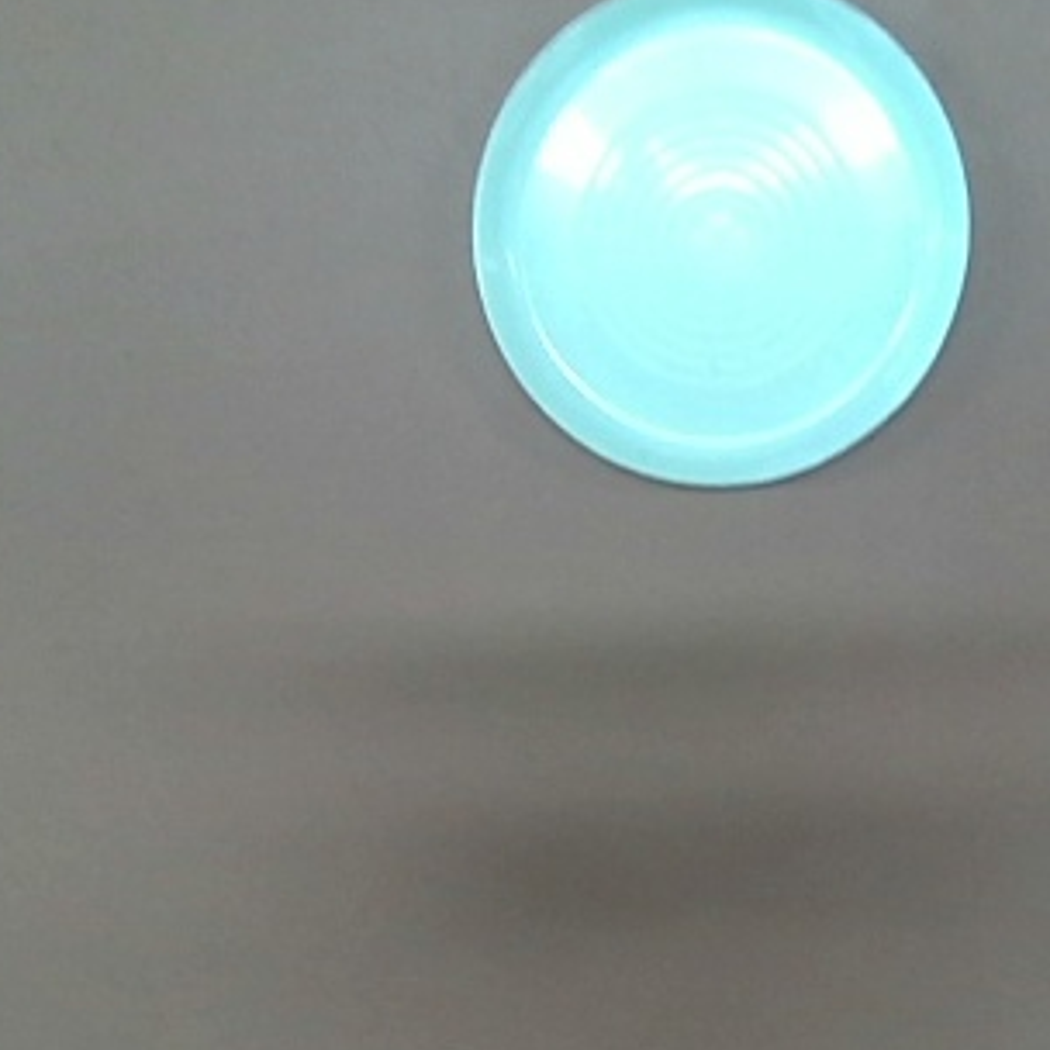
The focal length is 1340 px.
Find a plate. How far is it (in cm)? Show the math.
Pixel: (723, 205)
Edge pixels: (474, 227), (968, 227)
Size in pixels = 968 - 474 = 494 px
True size ≈ 18.6 cm
Depth = focal length * true size / size in pixels = 1340 * 18.6 / 494 = 50.5 cm
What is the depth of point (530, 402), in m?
0.529
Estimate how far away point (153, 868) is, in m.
0.578
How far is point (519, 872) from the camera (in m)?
0.569
